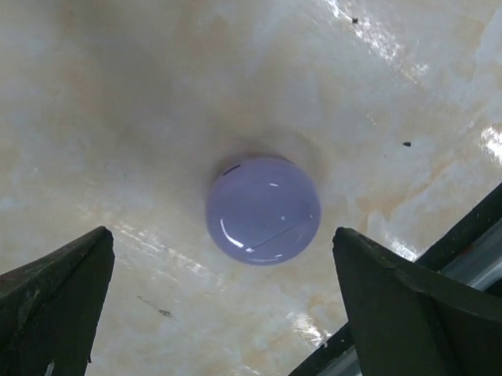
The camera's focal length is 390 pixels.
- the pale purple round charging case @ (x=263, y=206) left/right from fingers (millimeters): right 15
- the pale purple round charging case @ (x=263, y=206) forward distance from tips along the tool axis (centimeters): 1.5
